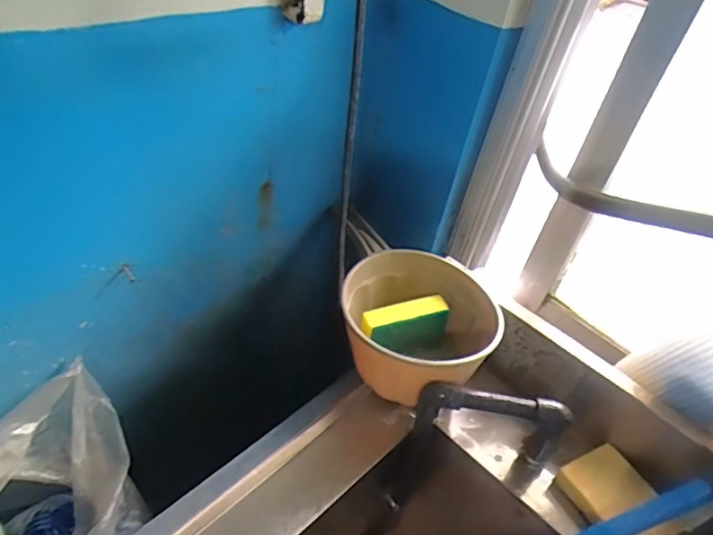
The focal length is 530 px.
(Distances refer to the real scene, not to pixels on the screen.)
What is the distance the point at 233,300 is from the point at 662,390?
1.639 feet

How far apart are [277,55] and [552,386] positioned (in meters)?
0.46

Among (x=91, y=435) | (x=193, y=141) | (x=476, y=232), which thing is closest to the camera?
(x=193, y=141)

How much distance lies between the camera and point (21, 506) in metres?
0.60

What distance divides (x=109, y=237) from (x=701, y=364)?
56.6 cm

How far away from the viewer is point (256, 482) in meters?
0.53

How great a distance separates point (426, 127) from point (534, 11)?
0.24 meters

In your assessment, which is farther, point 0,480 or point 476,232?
point 476,232

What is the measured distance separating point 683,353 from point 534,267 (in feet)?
0.77

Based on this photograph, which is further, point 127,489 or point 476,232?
point 476,232

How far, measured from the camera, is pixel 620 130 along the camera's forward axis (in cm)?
57.6

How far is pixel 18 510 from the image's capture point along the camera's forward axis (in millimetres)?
597

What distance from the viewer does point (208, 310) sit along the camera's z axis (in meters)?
0.66

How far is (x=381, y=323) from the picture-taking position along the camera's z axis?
23.75 inches

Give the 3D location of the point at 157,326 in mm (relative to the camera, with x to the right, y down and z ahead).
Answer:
(-228, 67, 608)

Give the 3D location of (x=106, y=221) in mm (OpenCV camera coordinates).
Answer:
(-227, -42, 482)

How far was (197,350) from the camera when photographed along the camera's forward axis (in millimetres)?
701

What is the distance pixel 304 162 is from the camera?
24.36 inches

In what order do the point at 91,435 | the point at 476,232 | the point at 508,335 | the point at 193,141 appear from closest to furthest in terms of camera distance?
the point at 193,141, the point at 91,435, the point at 508,335, the point at 476,232

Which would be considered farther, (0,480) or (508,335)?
(508,335)

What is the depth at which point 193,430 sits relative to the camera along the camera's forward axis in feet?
2.61

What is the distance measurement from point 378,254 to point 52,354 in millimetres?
362

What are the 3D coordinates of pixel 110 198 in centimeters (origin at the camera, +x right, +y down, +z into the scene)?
(-21.5, -6.0, 46.4)
